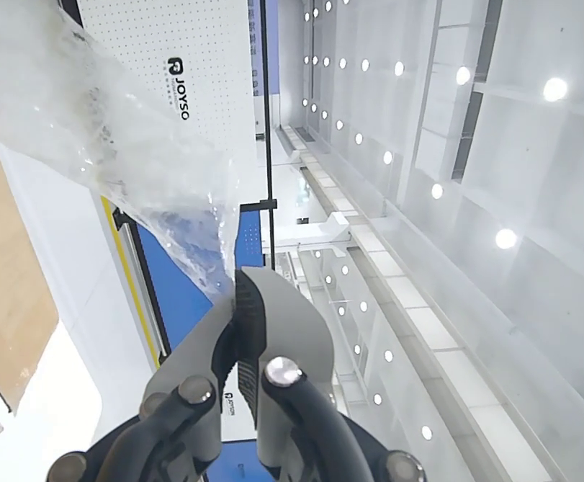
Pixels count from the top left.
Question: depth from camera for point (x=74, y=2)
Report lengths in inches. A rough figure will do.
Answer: Somewhere near 74 inches.

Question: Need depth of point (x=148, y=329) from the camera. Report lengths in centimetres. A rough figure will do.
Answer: The depth is 273 centimetres.

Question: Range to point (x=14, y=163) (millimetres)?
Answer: Around 1336 millimetres.

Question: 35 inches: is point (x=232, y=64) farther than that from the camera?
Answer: yes

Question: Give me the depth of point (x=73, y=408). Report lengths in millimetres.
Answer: I'd say 532 millimetres.

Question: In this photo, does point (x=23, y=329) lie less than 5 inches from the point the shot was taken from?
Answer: no

